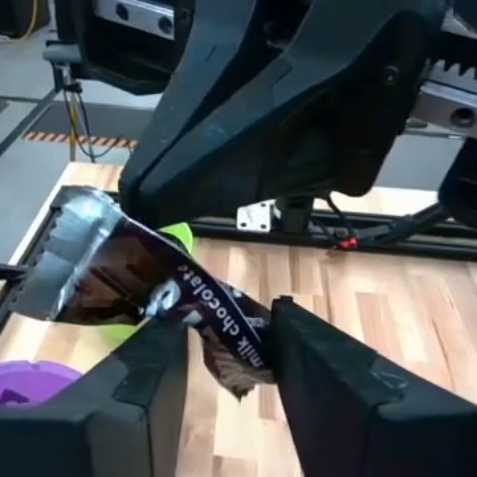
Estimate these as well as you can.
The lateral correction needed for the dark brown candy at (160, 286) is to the left.
